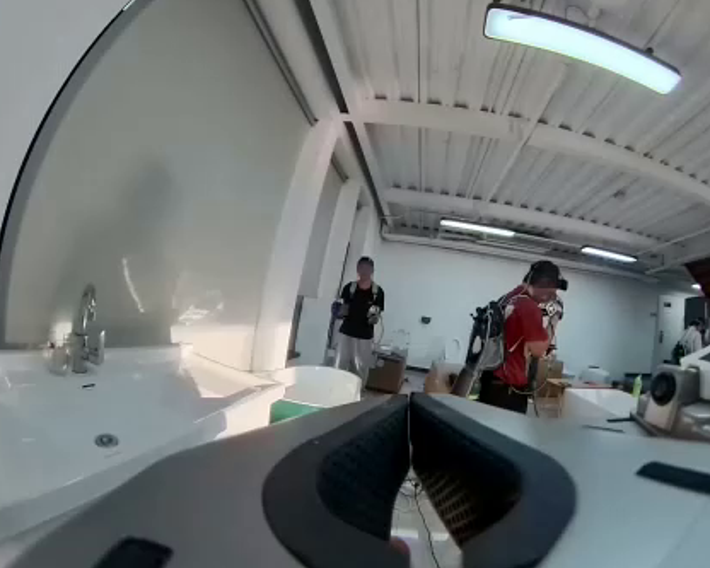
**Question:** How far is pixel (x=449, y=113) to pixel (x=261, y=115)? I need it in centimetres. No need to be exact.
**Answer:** 142 cm

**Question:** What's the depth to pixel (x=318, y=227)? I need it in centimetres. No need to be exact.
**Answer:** 255 cm

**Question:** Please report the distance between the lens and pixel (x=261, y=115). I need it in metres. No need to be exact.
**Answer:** 1.37 m

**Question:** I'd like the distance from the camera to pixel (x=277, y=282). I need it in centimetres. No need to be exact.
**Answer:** 183 cm

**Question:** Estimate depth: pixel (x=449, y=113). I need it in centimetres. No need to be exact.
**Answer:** 175 cm

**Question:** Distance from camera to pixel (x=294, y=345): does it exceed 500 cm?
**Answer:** no

